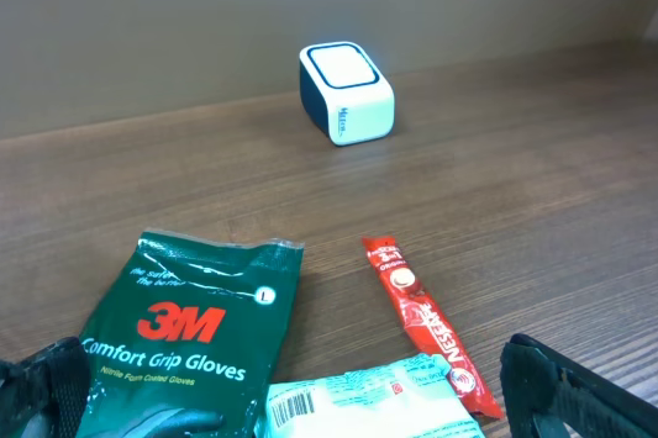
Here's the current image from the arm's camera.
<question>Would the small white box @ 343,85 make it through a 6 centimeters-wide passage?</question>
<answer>no</answer>
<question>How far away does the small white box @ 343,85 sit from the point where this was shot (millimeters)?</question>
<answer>467 millimeters</answer>
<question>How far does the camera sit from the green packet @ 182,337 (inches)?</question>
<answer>10.0 inches</answer>
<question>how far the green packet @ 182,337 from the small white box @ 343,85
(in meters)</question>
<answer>0.338 meters</answer>
